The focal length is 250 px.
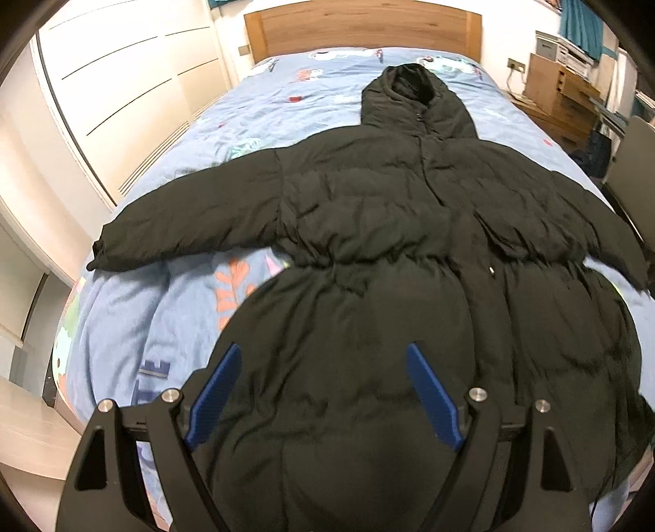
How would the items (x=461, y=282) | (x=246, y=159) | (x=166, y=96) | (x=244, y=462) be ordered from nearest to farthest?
(x=244, y=462) < (x=461, y=282) < (x=246, y=159) < (x=166, y=96)

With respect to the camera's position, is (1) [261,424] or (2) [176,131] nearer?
(1) [261,424]

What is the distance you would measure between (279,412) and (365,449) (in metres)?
0.080

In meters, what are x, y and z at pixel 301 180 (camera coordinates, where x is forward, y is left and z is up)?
(0.346, 0.034, 0.139)

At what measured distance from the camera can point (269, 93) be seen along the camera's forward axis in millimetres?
771

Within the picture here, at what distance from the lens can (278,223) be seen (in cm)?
31.6

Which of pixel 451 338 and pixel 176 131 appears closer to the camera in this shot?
pixel 451 338

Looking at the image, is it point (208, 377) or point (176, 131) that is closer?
point (208, 377)

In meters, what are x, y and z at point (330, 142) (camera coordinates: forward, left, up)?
(0.390, -0.010, 0.230)

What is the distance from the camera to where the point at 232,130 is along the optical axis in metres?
0.583

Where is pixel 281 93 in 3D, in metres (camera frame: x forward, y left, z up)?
(0.755, 0.163, 0.690)

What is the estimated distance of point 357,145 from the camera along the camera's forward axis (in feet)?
1.249

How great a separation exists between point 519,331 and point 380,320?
0.143 meters

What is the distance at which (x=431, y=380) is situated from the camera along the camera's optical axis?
82 millimetres

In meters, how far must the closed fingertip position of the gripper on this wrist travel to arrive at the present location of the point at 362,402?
0.085

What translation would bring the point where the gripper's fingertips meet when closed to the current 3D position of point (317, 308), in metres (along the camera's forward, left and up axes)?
(0.109, 0.006, 0.004)

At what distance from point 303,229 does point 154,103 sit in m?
1.255

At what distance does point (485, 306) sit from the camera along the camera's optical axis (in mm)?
206

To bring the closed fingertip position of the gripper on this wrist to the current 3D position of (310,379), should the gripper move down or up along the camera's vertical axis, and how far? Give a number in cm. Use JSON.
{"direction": "down", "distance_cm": 5.3}

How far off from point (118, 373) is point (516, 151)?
80.6 cm

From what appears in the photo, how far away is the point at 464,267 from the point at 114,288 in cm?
48.6

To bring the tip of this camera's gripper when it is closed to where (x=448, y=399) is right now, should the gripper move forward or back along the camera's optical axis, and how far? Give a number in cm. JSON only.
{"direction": "back", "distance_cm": 6.2}

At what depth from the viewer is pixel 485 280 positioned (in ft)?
0.738

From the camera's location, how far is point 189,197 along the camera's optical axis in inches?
13.70

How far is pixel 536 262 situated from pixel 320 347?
0.912ft

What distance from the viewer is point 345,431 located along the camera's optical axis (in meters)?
0.169

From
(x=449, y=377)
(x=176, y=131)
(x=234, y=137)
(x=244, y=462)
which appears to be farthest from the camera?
(x=176, y=131)
